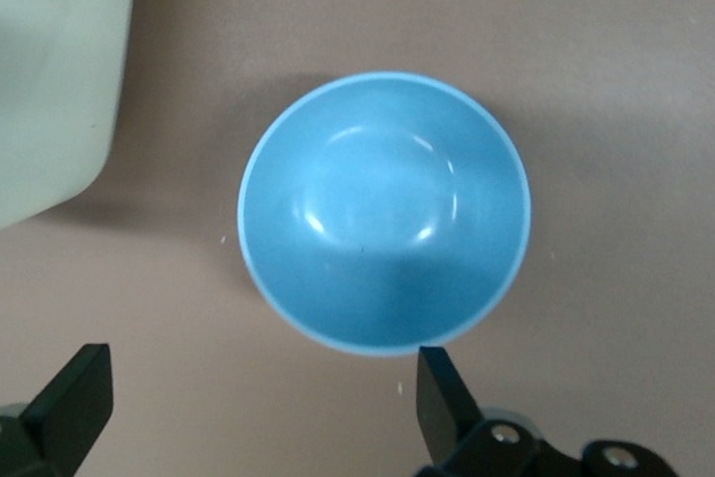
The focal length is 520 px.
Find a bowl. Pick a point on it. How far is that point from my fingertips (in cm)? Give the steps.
Where the fingertips would meet: at (264, 377), depth ≈ 16.4 cm
Bowl: at (387, 198), depth ≈ 28.2 cm
Ahead = object depth − fingertip depth = 28.2 − 16.4 = 11.8 cm
Right of the fingertips ≈ 5.9 cm
Down from the fingertips ≈ -5.3 cm
Distance = √(ahead² + right² + down²) = √(11.8² + 5.9² + (-5.3)²) = 14.2 cm
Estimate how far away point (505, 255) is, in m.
0.248
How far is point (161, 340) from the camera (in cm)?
31.6
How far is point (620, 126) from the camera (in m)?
0.278
